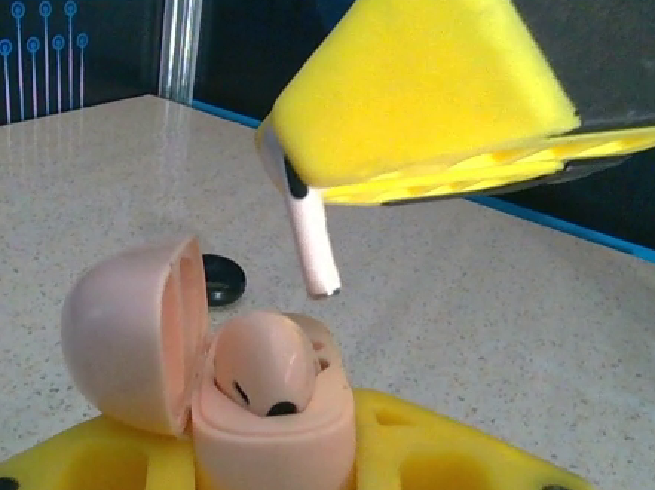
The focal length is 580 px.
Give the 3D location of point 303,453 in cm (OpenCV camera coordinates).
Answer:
(-0.3, 2.2, 6.4)

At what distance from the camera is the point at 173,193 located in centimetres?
54.4

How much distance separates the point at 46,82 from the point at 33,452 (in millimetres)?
696

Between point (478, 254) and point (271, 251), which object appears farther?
point (478, 254)

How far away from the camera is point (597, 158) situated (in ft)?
0.36

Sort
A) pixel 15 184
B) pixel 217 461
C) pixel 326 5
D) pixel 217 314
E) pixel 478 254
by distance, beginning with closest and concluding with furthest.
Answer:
pixel 217 461 → pixel 217 314 → pixel 15 184 → pixel 478 254 → pixel 326 5

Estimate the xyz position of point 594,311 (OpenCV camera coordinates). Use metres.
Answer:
(0.220, 0.054, 0.504)

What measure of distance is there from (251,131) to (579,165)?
2.178 feet

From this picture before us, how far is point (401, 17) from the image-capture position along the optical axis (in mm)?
77

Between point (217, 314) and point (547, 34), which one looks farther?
point (217, 314)

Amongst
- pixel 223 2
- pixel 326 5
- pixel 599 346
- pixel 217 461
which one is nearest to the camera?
pixel 217 461

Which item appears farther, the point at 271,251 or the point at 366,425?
the point at 271,251

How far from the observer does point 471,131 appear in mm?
78

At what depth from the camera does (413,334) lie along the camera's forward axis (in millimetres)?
422

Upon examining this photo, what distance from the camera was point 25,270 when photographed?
0.39m

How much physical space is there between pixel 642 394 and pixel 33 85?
66.2cm

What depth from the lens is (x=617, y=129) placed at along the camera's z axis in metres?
0.08

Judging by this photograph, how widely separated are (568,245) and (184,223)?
1.275 ft

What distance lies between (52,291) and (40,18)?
0.40 meters

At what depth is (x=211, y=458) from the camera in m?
0.07

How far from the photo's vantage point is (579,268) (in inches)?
22.64

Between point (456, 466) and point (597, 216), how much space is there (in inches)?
26.85

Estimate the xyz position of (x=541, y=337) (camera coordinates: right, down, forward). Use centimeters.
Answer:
(15.8, 6.8, 45.3)
